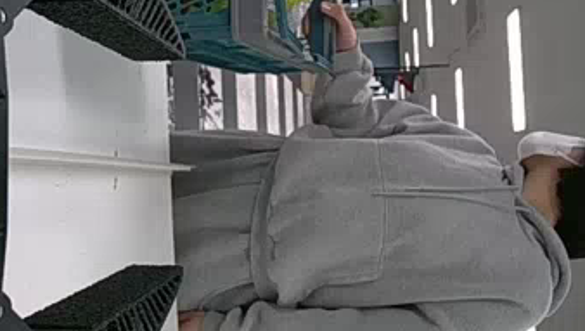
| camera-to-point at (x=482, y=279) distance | 22 inches. |
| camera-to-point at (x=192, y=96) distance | 96 inches. |
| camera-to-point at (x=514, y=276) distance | 21 inches. |
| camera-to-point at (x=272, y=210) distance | 25 inches. |
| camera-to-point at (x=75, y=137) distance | 18 inches. |
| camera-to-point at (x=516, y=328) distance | 21 inches. |
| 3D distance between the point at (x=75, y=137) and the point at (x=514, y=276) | 25 inches. |
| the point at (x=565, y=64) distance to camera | 113 inches. |
